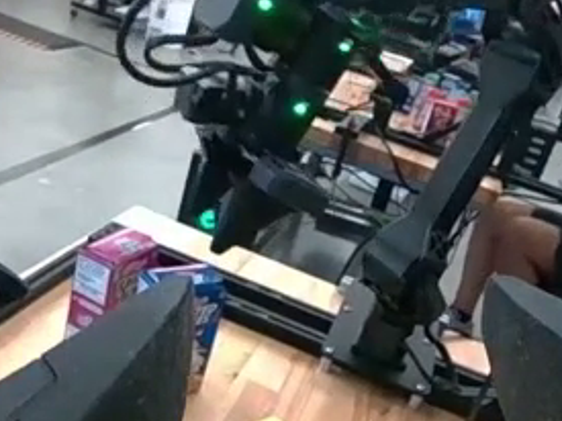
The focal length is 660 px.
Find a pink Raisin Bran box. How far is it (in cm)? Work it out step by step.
Location: (117, 256)
Edge pixels: (72, 296), (153, 240)
Size in pixels = sqrt((153 - 72)**2 + (296 - 240)**2) = 98 px
Actual size ~ 9.1 cm
Depth = focal length * actual size / size in pixels = 660 * 9.1 / 98 = 61.3 cm
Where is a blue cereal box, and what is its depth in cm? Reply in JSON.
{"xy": [209, 287], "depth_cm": 60.9}
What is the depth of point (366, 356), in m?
0.760
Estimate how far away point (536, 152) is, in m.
2.132
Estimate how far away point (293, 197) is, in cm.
50.5
